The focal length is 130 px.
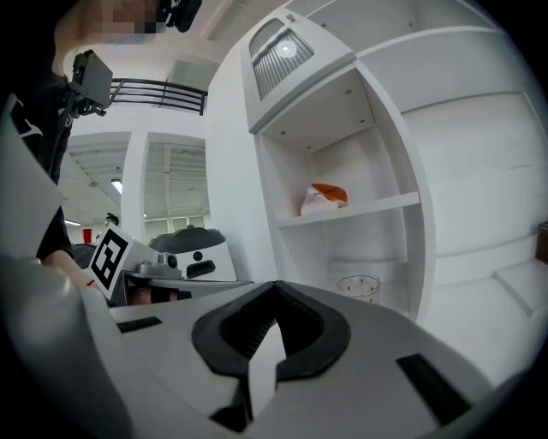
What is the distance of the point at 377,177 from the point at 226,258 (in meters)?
0.880

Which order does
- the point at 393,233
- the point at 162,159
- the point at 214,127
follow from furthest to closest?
the point at 162,159
the point at 214,127
the point at 393,233

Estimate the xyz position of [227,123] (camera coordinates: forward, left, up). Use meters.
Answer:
(1.026, 0.454, 0.910)

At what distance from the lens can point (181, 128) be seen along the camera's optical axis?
129.0 centimetres

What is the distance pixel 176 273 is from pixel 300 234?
286 millimetres

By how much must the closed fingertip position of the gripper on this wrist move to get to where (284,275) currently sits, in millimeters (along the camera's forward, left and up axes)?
(184, -30, -81)

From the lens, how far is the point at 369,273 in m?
0.342

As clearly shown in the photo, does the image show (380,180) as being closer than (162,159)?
Yes

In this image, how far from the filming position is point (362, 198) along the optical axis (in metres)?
0.354

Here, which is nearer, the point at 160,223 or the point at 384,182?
the point at 384,182

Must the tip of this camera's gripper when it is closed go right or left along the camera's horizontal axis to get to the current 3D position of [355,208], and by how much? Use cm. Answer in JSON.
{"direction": "right", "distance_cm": 12.5}

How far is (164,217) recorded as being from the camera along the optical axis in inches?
155.59

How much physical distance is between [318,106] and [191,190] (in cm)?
407.2

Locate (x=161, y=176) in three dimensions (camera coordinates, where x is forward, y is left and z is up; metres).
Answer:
(2.180, 2.445, 0.916)

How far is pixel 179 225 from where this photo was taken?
4.542m

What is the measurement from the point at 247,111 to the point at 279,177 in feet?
0.747

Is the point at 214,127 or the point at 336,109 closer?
the point at 336,109

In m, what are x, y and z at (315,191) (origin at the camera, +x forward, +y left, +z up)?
(0.267, -0.086, 0.058)

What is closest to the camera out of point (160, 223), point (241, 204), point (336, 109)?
point (336, 109)

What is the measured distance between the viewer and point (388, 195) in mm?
299

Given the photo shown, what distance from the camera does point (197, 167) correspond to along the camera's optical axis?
7.996 ft

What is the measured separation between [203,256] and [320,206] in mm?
696

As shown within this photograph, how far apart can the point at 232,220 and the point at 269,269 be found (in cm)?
52.3

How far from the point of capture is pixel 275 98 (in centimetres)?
23.1

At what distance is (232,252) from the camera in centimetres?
110.7

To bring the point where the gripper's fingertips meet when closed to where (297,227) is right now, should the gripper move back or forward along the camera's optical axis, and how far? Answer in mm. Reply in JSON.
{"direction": "forward", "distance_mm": 233}

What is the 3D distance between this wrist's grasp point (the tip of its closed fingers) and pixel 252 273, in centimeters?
89.4
